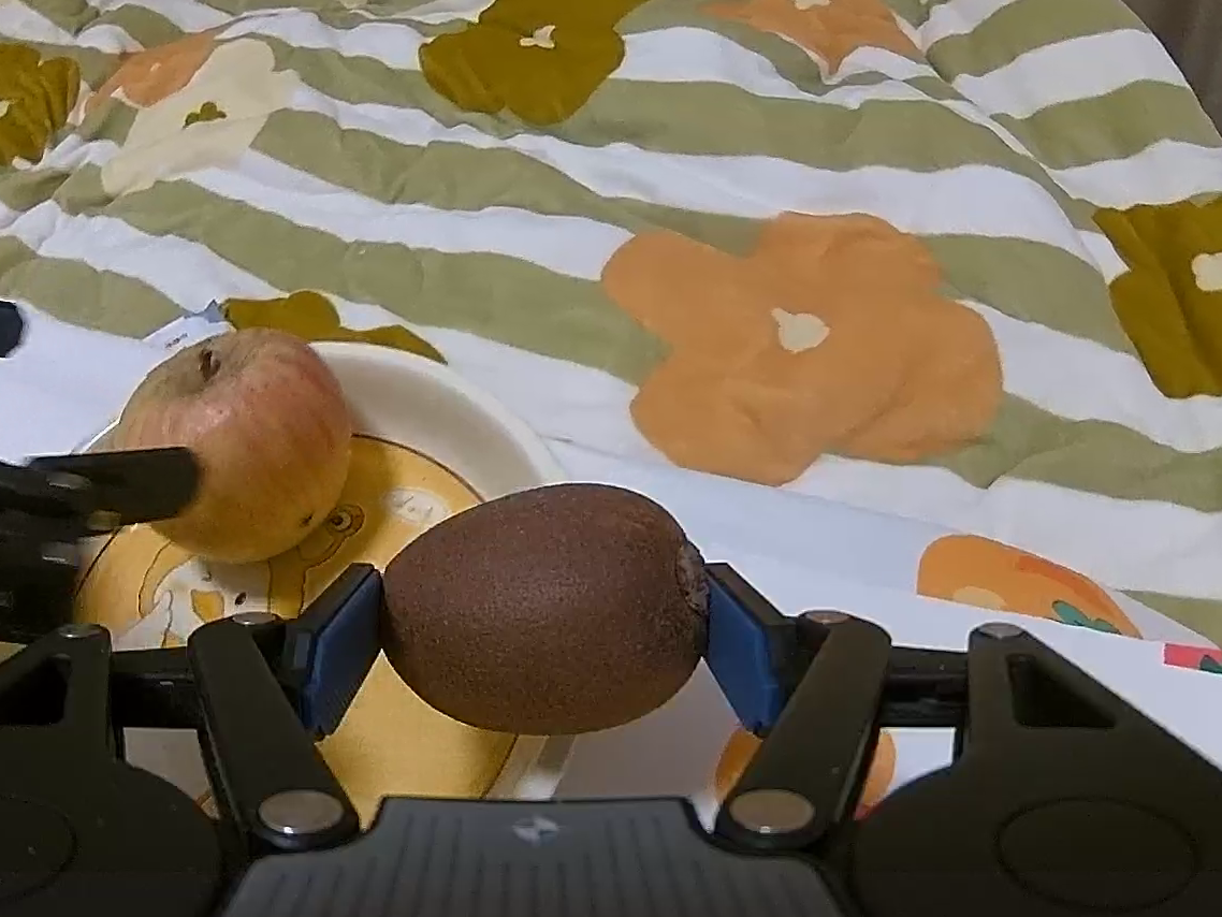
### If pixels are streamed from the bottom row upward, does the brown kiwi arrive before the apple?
yes

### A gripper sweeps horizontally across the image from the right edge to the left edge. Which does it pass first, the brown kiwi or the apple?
the brown kiwi

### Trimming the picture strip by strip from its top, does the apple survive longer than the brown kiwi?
no

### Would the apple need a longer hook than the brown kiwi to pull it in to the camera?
yes

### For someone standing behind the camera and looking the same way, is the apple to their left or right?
left

